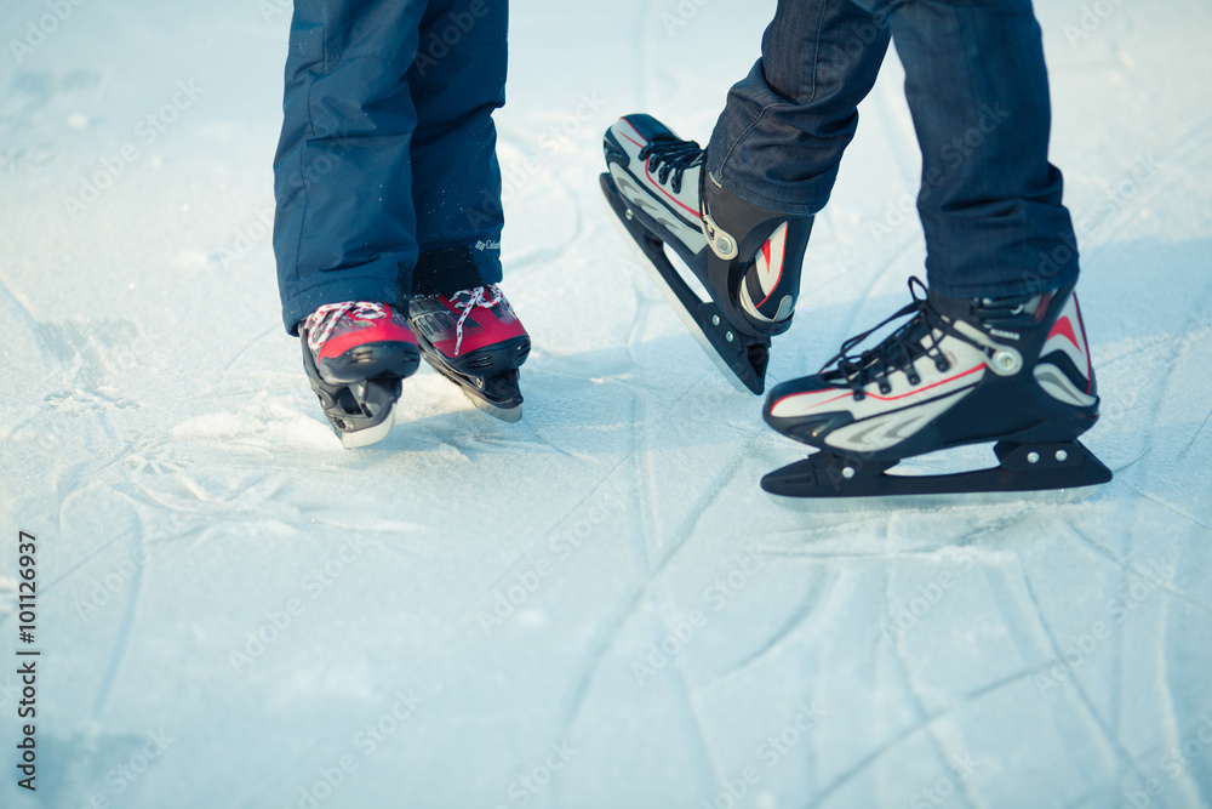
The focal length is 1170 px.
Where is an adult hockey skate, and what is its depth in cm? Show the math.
Position in the image: (948, 400)
Opposite edges: (776, 429), (1093, 371)
Size in pixels = sqrt((1093 - 776)^2 + (429 - 371)^2) = 322 px
Actual size: about 28.4 cm
Distance = focal length * actual size / size in pixels = 1170 * 28.4 / 322 = 103.2 cm
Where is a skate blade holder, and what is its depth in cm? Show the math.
Position in the image: (950, 485)
Opposite edges: (761, 483), (1110, 471)
Size in pixels = sqrt((1110 - 761)^2 + (483 - 471)^2) = 349 px
Actual size: about 31.7 cm
Distance = focal length * actual size / size in pixels = 1170 * 31.7 / 349 = 106.3 cm
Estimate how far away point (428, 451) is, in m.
1.172
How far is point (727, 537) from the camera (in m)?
1.047
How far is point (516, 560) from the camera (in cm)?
101.7
